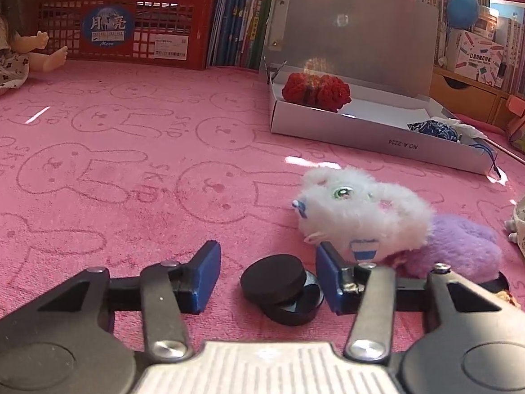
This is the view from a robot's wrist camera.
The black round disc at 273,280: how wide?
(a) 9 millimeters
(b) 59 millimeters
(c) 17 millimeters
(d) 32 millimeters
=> (d) 32 millimeters
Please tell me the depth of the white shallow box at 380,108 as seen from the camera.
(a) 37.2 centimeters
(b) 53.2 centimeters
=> (b) 53.2 centimeters
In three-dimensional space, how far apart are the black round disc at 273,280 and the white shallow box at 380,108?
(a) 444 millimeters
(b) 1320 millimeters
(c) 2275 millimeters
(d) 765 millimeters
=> (a) 444 millimeters
